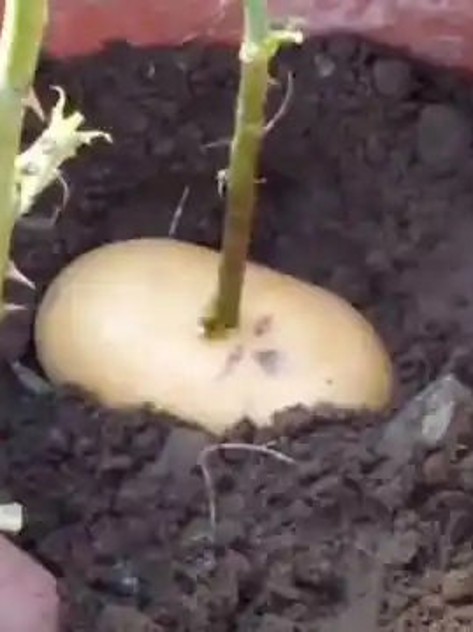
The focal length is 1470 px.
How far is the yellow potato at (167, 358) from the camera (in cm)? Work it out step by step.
Edge pixels: (41, 300), (391, 387)
Actual size: about 8.1 cm
Size in pixels = sqrt((391 - 41)^2 + (387 - 300)^2) = 361 px
Depth = focal length * actual size / size in pixels = 1470 * 8.1 / 361 = 33.0 cm
